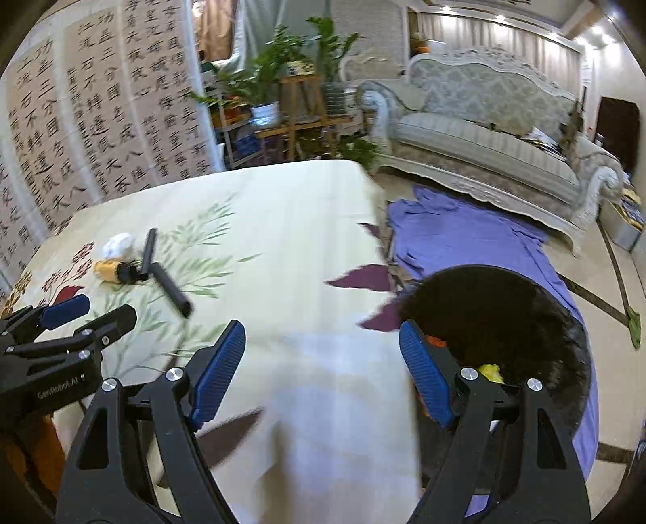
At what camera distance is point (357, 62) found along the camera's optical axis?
243.9 cm

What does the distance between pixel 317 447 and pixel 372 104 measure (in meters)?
1.757

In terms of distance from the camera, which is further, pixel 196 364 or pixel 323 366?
pixel 323 366

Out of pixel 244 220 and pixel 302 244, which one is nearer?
pixel 302 244

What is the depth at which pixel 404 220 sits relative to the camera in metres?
1.269

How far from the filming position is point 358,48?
241.8cm

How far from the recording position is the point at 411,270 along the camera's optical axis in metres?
1.009

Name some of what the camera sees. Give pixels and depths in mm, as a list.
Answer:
- black-lined trash bin [505,306]: 266 mm
- purple sheet [477,238]: 1119 mm

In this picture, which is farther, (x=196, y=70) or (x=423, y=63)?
(x=423, y=63)

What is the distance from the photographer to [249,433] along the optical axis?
0.364 ft

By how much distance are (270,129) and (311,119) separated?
0.238 m

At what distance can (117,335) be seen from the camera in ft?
0.405

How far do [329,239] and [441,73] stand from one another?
2.148m

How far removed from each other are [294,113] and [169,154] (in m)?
0.666

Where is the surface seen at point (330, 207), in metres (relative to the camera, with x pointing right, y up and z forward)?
(0.008, 0.057, 0.267)

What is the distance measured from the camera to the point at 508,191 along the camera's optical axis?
1.131 metres

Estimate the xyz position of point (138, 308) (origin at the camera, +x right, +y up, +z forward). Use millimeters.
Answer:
(-171, -44, 182)

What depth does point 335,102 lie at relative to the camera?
119.7 cm
